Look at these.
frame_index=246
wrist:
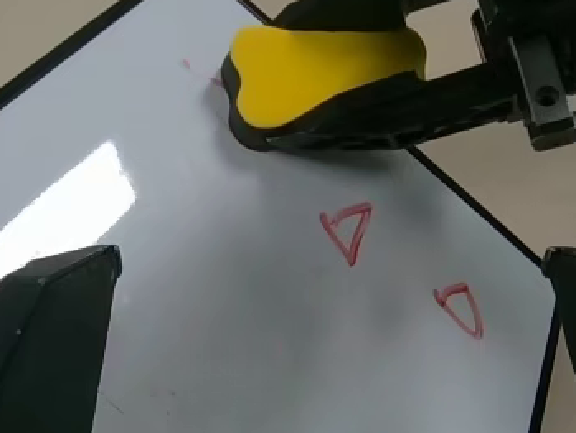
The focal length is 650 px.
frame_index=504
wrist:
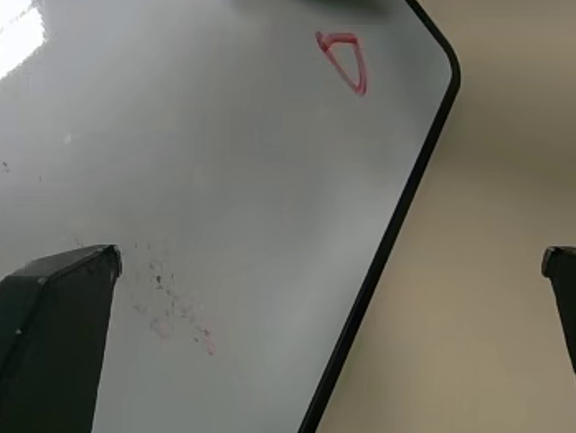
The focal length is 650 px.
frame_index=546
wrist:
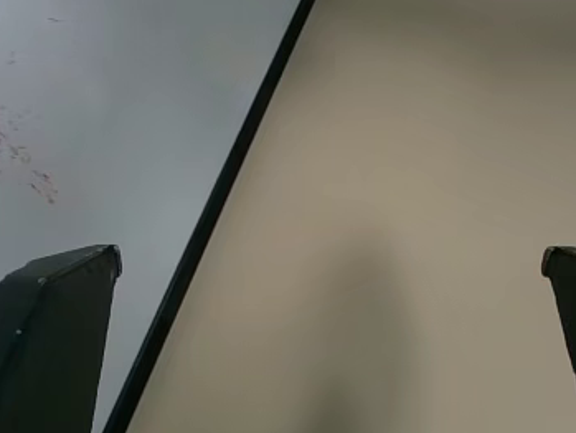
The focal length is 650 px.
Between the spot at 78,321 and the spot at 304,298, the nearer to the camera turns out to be the spot at 78,321.
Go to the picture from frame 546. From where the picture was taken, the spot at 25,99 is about fourteen centimetres away.
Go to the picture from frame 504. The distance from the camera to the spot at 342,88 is twenty-one centimetres.
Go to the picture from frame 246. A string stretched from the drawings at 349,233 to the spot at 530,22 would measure eight centimetres.
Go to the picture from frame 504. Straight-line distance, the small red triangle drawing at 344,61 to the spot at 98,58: eight centimetres.
